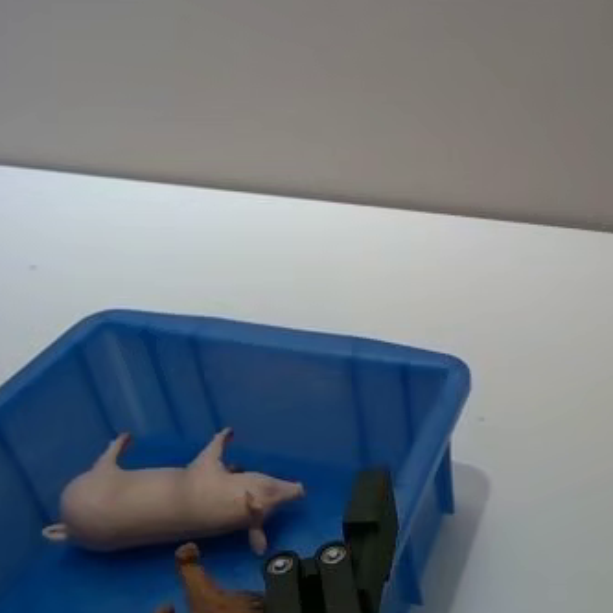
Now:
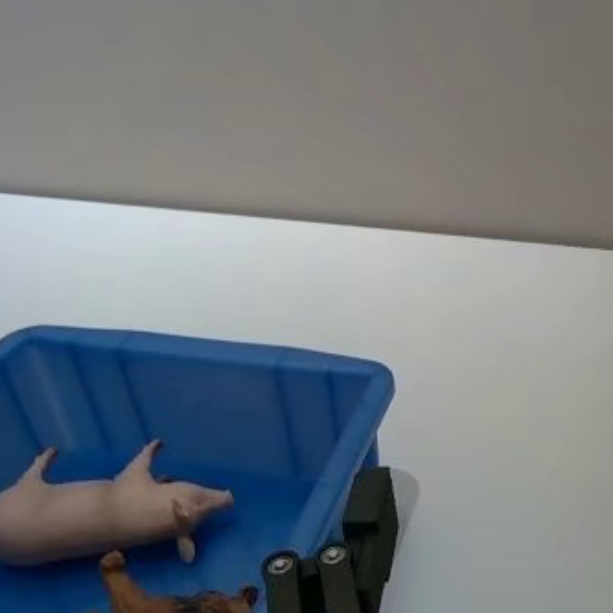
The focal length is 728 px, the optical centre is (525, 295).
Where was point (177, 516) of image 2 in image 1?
[250, 507]
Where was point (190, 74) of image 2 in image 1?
[256, 56]
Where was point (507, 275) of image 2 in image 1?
[574, 265]
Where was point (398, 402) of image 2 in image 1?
[474, 398]
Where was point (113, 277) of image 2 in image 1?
[179, 260]
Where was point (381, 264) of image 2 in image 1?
[445, 251]
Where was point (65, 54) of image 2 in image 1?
[134, 36]
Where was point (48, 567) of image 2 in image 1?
[123, 554]
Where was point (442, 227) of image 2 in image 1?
[506, 214]
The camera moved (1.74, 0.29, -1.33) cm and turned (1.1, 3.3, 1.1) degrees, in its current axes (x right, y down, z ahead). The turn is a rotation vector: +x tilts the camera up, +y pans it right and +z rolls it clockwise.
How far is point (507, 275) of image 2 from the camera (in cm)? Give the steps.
Match in image 1: (574, 265)
Lens distortion: small
Without the rotation = (574, 265) rotated by (-1.1, -3.3, -1.1) degrees = (532, 279)
Shift in x = 532 − 507 = 25 px
Pixels from centre = 532 − 525 = 7 px
Depth = (focal length × move right − pixels from centre × move ahead) / shift = (728 × 1.74 − 7 × (-1.33)) / 25 = (1266.72 − (-9.31)) / 25 = 1276.03 / 25 = 51.0 cm
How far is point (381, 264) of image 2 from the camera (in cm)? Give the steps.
Match in image 1: (445, 251)
Lens distortion: small
Without the rotation = (445, 251) rotated by (-1.1, -3.3, -1.1) degrees = (402, 267)
Shift in x = 402 − 381 = 21 px
Pixels from centre = 402 − 525 = -123 px
Depth = (focal length × move right − pixels from centre × move ahead) / shift = (728 × 1.74 − (-123) × (-1.33)) / 21 = (1266.72 − 163.59) / 21 = 1103.13 / 21 = 52.5 cm
